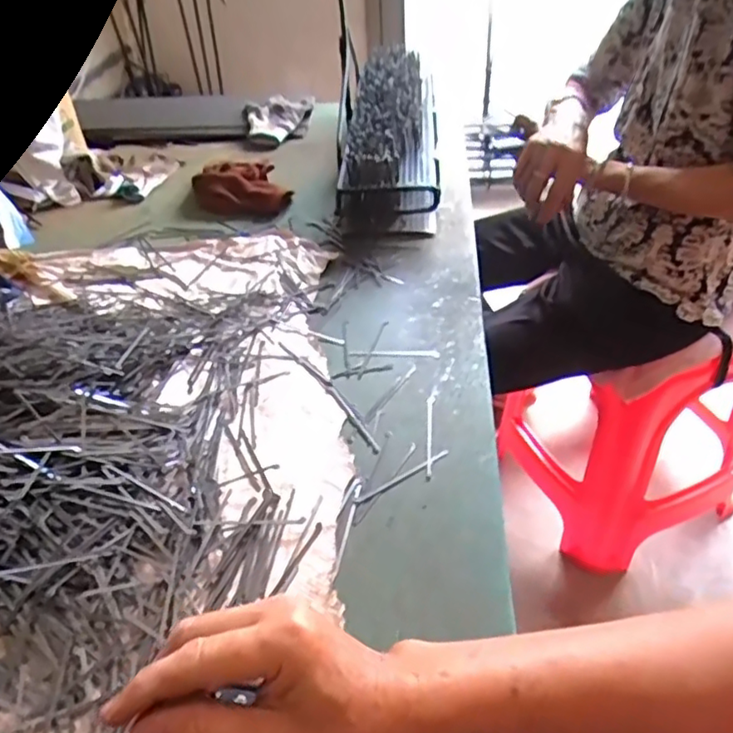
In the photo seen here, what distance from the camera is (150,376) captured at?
73.3 centimetres

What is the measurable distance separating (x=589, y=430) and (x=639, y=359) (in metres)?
0.58

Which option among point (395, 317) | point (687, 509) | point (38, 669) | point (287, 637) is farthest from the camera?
point (687, 509)

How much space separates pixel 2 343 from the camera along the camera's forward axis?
0.66 metres

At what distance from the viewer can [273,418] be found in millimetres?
678

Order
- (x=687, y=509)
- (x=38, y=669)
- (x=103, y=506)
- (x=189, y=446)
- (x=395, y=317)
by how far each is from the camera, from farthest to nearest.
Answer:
1. (x=687, y=509)
2. (x=395, y=317)
3. (x=189, y=446)
4. (x=103, y=506)
5. (x=38, y=669)

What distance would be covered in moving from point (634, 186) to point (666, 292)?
151 millimetres

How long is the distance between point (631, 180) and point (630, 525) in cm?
66.3

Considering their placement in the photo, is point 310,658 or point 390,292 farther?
point 390,292

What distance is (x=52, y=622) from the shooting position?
50.0 centimetres

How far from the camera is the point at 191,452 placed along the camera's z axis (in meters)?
0.63

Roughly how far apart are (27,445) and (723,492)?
3.890 ft

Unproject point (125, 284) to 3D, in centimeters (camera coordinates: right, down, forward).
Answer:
(-35.2, -12.0, 91.1)

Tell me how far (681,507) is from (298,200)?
89.0 cm

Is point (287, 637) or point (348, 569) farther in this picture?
point (348, 569)

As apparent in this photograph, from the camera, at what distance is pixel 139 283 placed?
2.998 ft

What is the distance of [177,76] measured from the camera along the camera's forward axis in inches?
75.09

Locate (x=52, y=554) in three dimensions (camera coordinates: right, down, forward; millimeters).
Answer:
(-271, 163, 539)

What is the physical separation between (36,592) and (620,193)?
842 millimetres

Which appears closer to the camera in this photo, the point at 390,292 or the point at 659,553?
the point at 390,292

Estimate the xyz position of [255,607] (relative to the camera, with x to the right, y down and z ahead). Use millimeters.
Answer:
(-51, 110, 285)

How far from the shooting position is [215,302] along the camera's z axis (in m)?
0.86

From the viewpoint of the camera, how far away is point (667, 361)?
93.5cm
